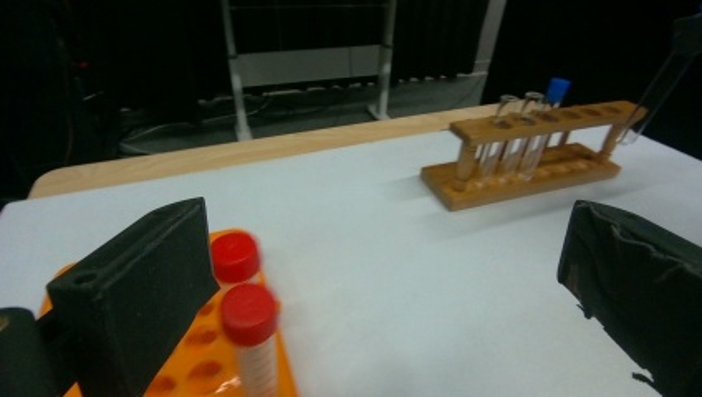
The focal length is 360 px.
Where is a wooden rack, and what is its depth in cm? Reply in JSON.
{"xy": [572, 166], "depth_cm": 42.7}
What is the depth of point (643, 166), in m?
0.463
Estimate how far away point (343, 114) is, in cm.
205.8
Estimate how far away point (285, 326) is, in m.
0.257
